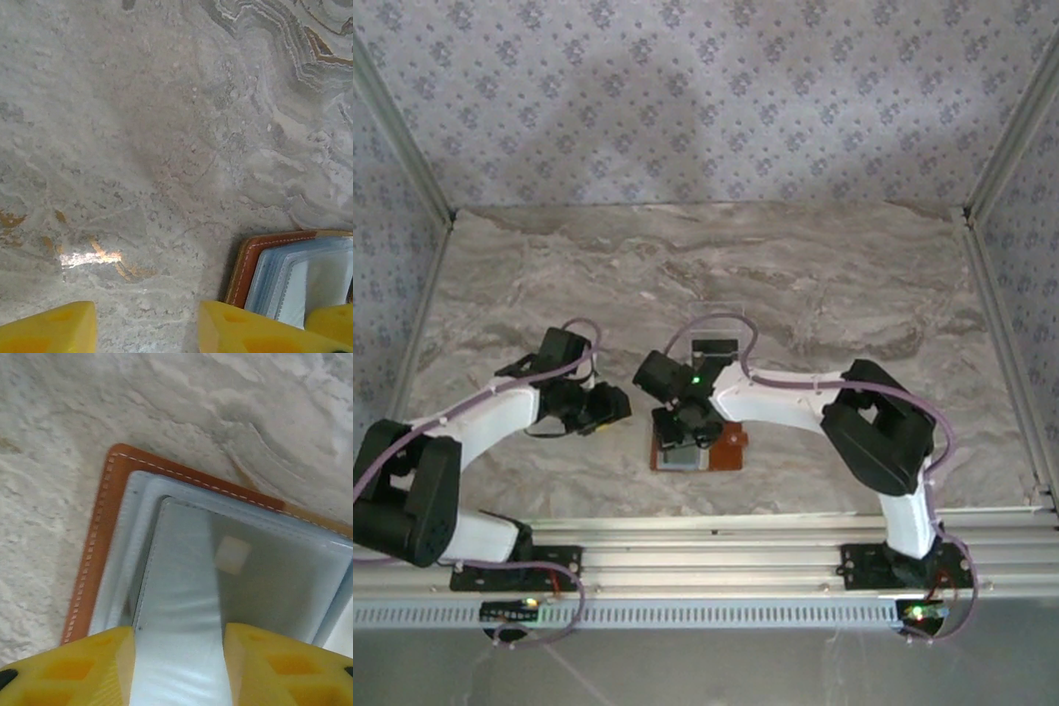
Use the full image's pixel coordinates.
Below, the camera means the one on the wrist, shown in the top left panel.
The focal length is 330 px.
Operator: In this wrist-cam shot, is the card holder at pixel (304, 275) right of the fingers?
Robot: yes
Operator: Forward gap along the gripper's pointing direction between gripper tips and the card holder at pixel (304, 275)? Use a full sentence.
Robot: Measured along the approach axis, the fingertips are short of the card holder at pixel (304, 275) by 2.1 inches.
